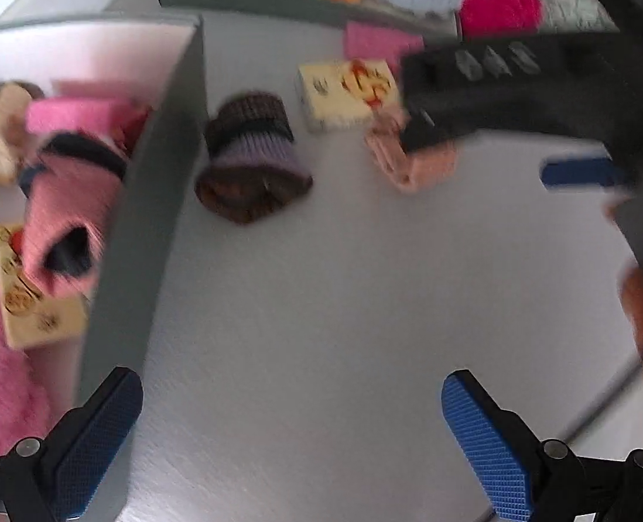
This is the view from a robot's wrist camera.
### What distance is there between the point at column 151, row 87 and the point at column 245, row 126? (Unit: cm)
about 8.2 cm

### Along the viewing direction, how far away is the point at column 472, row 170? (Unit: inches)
about 10.7 in

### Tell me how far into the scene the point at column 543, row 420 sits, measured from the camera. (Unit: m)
about 0.240 m

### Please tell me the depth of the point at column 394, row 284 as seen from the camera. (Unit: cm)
about 23.7 cm

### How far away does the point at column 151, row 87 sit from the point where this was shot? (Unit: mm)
about 205 mm

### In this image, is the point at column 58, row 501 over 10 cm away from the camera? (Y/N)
N

